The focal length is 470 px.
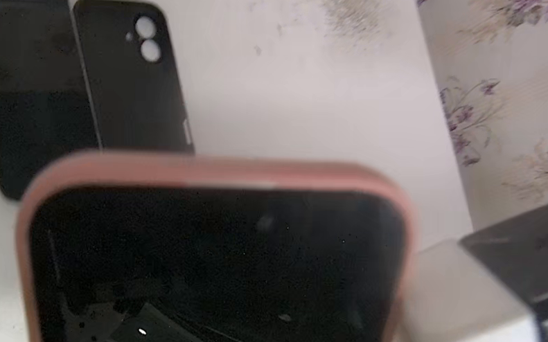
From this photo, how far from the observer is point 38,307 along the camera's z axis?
0.259ft

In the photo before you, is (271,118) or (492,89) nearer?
(271,118)

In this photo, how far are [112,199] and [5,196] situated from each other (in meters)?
0.253

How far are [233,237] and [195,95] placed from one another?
1.095ft

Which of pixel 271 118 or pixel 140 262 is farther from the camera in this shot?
pixel 271 118

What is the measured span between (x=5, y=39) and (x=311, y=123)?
0.918ft

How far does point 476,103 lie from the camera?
0.711 m

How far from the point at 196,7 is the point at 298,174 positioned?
1.249 ft

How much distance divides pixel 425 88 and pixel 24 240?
2.037 feet

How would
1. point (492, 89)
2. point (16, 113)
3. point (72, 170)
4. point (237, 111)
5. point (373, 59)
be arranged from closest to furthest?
point (72, 170) → point (16, 113) → point (237, 111) → point (373, 59) → point (492, 89)

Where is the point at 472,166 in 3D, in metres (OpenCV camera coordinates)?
(0.287, 0.000, 0.721)

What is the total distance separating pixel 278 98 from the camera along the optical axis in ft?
1.532

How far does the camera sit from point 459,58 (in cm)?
72.2

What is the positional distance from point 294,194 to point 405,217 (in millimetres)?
21

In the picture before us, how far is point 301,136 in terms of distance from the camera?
1.551 feet

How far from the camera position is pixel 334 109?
0.515m

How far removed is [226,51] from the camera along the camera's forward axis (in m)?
0.439

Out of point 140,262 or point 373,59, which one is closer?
point 140,262

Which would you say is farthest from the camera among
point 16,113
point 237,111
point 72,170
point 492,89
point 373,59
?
point 492,89

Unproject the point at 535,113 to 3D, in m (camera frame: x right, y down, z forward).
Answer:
(0.337, -0.063, 0.658)

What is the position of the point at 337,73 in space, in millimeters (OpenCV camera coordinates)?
(65, -94, 533)

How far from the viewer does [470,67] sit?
0.713 metres

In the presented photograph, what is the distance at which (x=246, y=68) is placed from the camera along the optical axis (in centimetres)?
45.1
